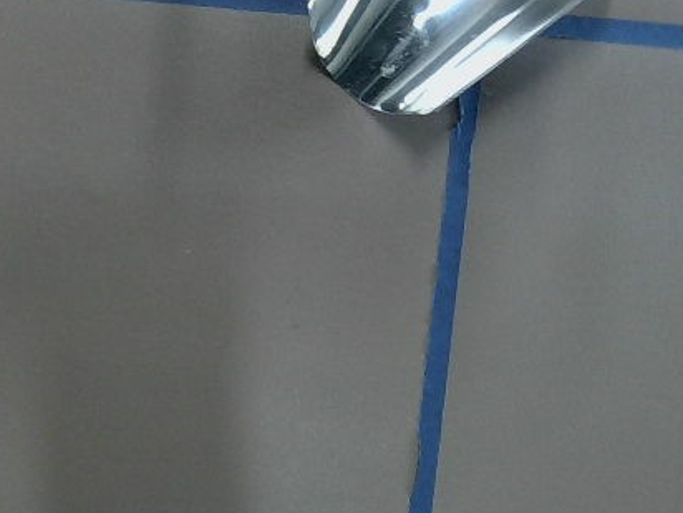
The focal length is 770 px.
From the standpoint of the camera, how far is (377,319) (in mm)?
337

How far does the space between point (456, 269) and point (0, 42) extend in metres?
0.22

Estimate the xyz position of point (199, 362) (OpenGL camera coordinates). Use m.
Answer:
(-0.063, -0.047, -0.336)

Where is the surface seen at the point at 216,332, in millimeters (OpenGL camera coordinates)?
(-55, -34, -335)

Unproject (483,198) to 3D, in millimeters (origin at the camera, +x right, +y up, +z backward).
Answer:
(60, 25, -334)

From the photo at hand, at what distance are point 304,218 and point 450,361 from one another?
3.48 inches

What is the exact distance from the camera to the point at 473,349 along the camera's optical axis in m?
0.34

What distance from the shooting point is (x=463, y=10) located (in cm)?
30.6

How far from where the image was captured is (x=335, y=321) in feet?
1.10

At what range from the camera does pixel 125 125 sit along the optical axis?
32.7cm

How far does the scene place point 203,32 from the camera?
0.33 metres

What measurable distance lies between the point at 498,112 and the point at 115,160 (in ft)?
0.55

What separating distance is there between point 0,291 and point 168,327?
0.252 ft

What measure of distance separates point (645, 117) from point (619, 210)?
0.132 feet

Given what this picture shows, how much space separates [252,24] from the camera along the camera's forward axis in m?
0.33

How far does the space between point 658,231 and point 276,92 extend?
6.82 inches

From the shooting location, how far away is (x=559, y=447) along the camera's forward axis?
34.3 centimetres

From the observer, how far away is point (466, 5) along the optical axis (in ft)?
1.00
